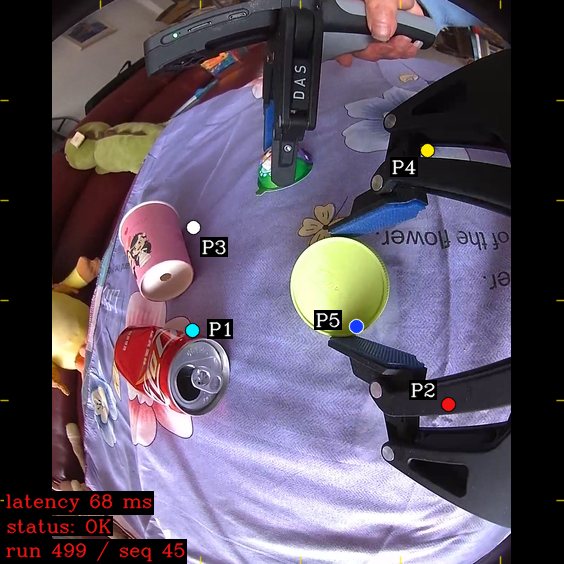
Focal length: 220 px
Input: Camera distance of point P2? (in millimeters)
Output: 39 millimeters.
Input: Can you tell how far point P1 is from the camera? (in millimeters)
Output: 182 millimeters.
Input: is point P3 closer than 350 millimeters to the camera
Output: Yes.
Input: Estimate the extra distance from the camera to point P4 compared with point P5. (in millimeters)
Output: 25 millimeters.
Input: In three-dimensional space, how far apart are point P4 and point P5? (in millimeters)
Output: 162 millimeters.
